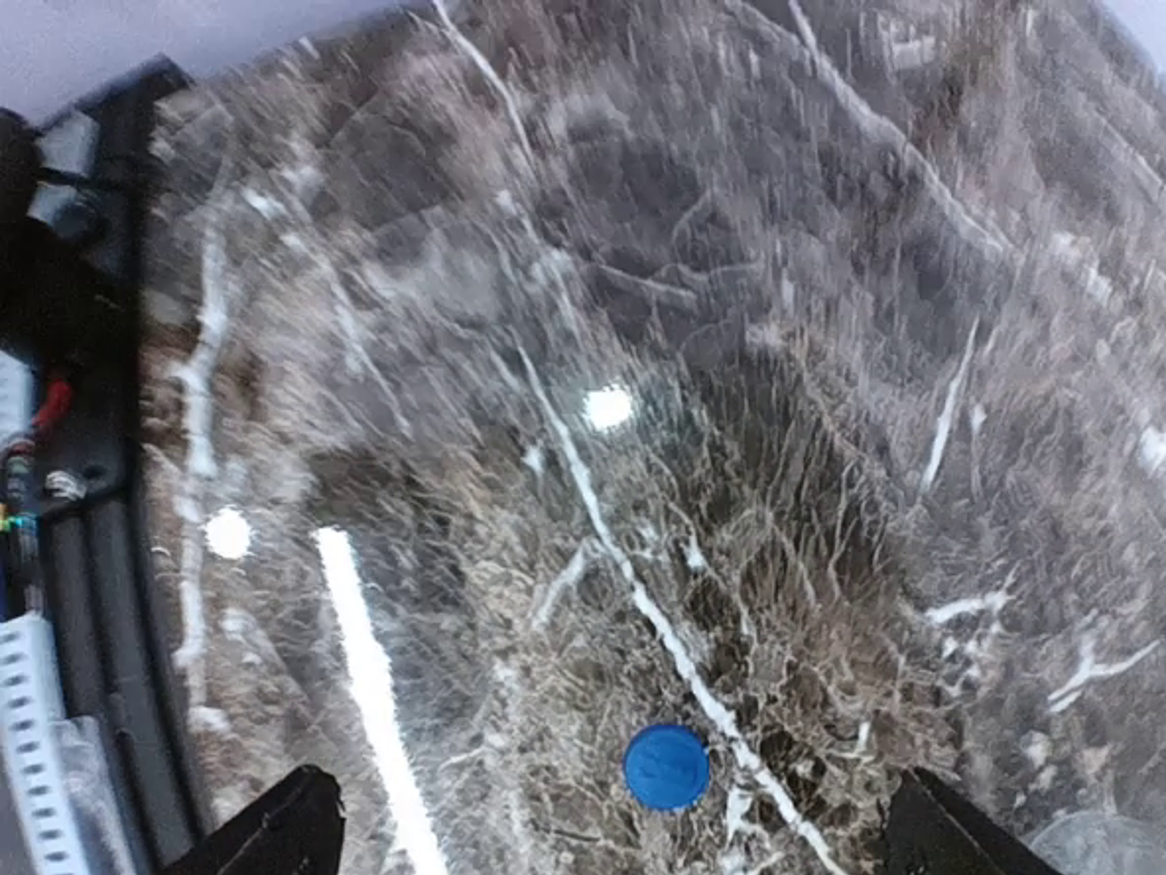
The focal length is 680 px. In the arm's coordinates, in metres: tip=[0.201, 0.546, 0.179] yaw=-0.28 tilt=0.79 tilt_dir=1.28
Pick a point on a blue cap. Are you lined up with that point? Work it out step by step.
Blue cap: at (666, 759)
Going straight down, the gripper lands at: (610, 753)
Error right in the picture ≈ 0.020 m
Error up in the picture ≈ -0.002 m
Picture right, in the arm's axes = (cos(yaw), sin(yaw)) = (cos(-0.28), sin(-0.28)) = (0.961, -0.276)
Picture up, in the arm's axes = (-sin(yaw), cos(yaw)) = (0.276, 0.961)
Move = error right · picture right + error up · picture up = 0.020 · (0.961, -0.276) + (-0.002) · (0.276, 0.961) = (0.019, -0.007) m
Target = tip + move = (0.201, 0.546) + (0.019, -0.007) = (0.220, 0.539) m
Distance to move = √(0.019² + (-0.007)²) = 0.02025 m
Lined up (within 0.02 m)? 0.02025 ≥ 0.02, so no
